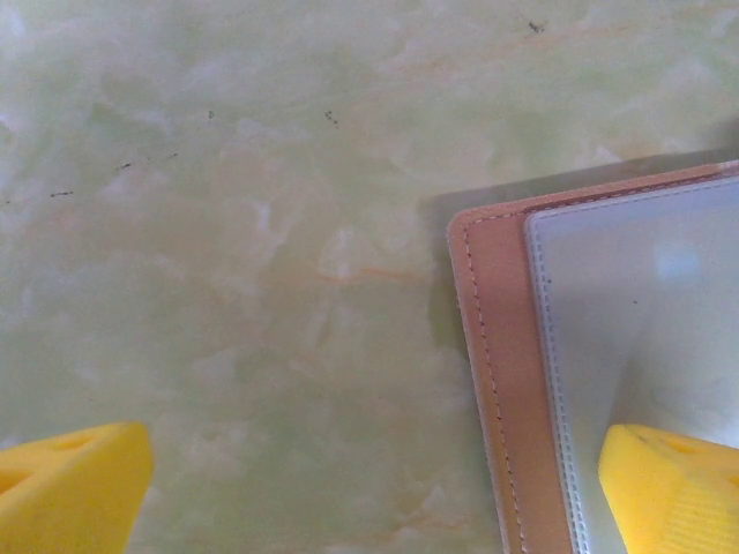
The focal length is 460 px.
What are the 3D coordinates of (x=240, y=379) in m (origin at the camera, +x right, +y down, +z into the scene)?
(-0.030, 0.024, 0.104)

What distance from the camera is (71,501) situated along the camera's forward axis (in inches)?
2.77

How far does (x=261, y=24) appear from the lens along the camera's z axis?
0.359 ft

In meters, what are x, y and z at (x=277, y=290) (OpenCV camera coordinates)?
(-0.021, 0.003, 0.105)

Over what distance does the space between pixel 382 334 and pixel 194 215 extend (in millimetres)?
52

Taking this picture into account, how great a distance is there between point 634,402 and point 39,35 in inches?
6.53

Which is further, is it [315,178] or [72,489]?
[315,178]

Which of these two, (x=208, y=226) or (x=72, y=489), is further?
(x=208, y=226)

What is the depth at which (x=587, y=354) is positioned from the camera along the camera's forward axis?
100 mm

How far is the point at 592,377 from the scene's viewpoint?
10.0 cm

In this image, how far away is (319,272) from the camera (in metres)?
0.105

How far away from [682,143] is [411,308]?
74 mm

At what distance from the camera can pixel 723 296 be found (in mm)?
99

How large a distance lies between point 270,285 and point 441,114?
5.7cm

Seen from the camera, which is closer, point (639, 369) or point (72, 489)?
point (72, 489)

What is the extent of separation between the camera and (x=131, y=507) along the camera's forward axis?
87 millimetres

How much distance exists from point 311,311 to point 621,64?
0.307 ft

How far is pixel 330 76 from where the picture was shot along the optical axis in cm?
10.8

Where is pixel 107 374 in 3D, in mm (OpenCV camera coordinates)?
(-61, 23, 105)

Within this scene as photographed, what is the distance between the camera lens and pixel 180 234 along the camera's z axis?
0.107 m

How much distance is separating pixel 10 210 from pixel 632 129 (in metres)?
0.149
